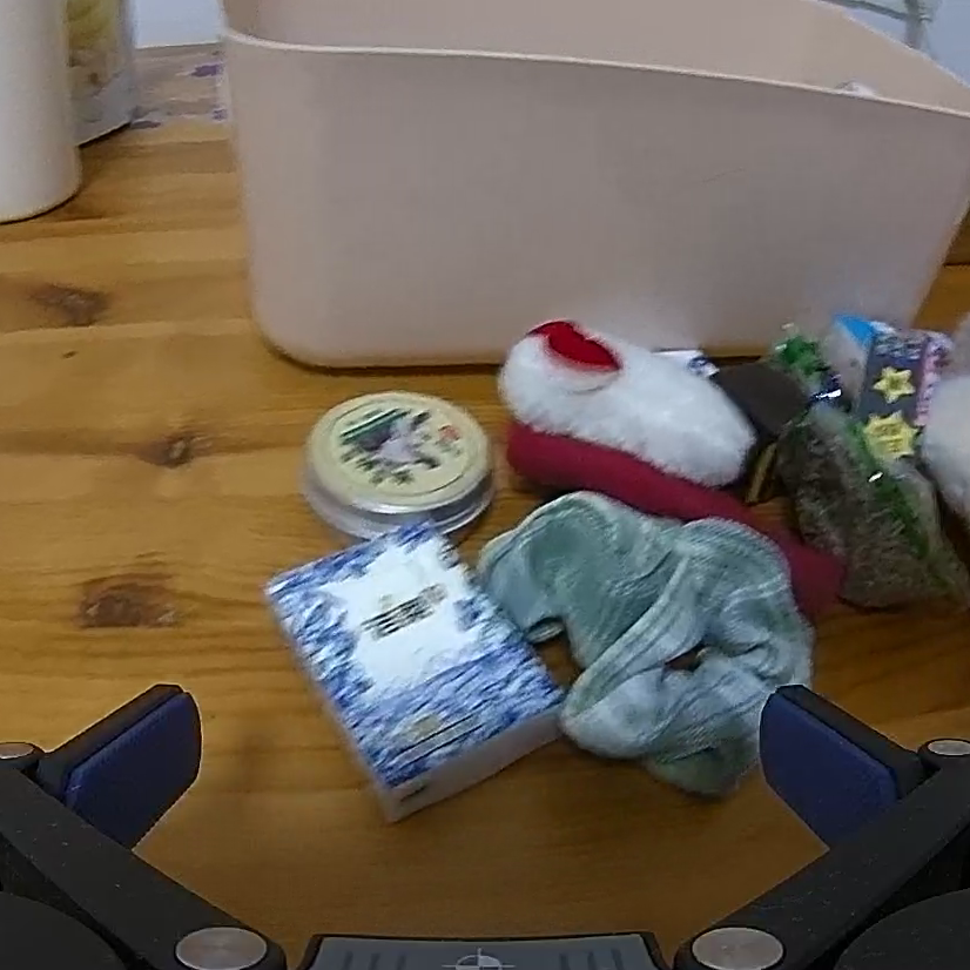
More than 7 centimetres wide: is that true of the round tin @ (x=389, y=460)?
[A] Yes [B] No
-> [B] No
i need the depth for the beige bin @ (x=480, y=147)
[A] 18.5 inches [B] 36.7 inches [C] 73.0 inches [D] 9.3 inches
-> [D] 9.3 inches
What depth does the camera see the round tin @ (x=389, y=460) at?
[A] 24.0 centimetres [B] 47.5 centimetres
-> [A] 24.0 centimetres
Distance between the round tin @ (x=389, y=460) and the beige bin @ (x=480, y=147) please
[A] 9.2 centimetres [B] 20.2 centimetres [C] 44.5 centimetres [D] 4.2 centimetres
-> [A] 9.2 centimetres
